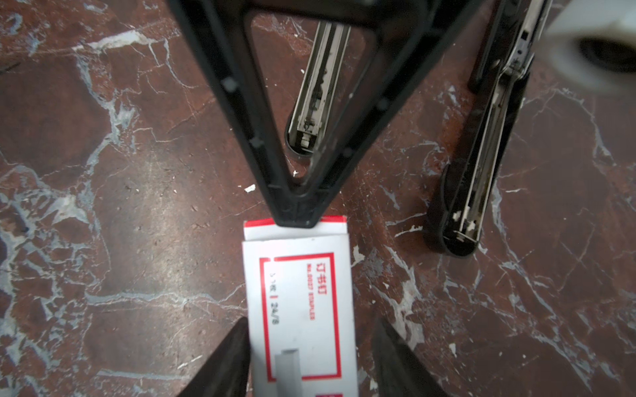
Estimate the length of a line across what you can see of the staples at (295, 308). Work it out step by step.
Physical size ≈ 3.8 cm
Endpoints: (248, 311), (353, 305)
Apparent size = √((353 − 248)² + (311 − 305)²) = 105 px
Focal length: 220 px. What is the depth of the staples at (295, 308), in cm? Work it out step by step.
Depth = focal length × physical size / apparent size = 220 × 3.8 / 105 = 8.0 cm
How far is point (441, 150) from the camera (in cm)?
18.1
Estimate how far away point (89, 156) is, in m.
0.15
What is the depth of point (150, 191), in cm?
15.0
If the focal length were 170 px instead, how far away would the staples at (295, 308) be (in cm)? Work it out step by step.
Depth = focal length × physical size / apparent size = 170 × 3.8 / 105 = 6.2 cm
